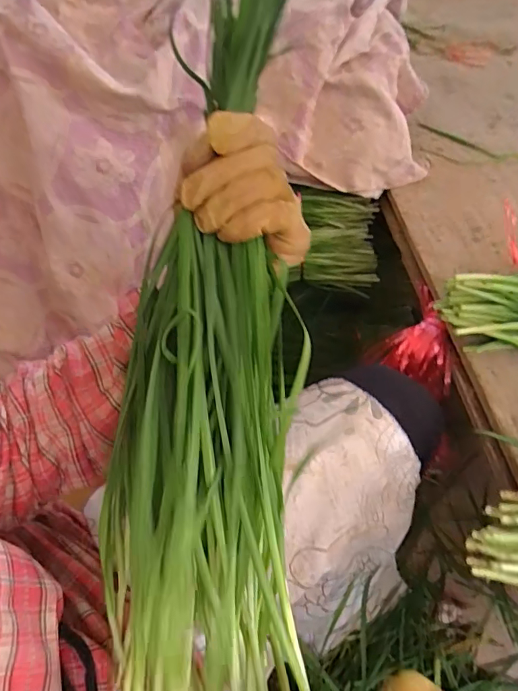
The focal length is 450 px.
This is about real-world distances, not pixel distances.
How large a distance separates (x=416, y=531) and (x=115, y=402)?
0.598 m

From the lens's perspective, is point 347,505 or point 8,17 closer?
point 347,505

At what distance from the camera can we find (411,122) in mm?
785

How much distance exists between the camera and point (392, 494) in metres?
0.397

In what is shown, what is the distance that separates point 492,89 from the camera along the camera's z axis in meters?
0.888

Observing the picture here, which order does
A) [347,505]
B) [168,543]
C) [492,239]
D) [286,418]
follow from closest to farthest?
[168,543], [286,418], [347,505], [492,239]

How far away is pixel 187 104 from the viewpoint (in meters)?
0.595

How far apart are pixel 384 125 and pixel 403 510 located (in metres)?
0.492

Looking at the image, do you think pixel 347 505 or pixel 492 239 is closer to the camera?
pixel 347 505

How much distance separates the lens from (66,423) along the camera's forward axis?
290mm

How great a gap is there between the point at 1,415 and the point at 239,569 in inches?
7.21

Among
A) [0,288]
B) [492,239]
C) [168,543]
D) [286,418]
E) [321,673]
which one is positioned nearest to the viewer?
[168,543]

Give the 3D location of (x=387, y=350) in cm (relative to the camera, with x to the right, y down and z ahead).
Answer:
(14.3, 0.9, 53.2)

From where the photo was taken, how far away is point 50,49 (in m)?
0.587

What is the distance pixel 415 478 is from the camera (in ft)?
1.316

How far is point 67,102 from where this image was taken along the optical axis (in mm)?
602

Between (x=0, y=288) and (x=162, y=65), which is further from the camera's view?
(x=0, y=288)

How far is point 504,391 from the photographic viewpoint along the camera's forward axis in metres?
0.442

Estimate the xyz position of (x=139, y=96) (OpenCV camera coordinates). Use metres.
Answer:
(-0.157, -0.315, 0.588)

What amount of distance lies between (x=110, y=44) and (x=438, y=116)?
20.77 inches

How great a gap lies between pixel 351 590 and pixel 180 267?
17.38 inches

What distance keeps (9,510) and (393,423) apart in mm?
304

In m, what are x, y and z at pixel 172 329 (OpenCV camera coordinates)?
(-0.047, -0.008, 0.238)
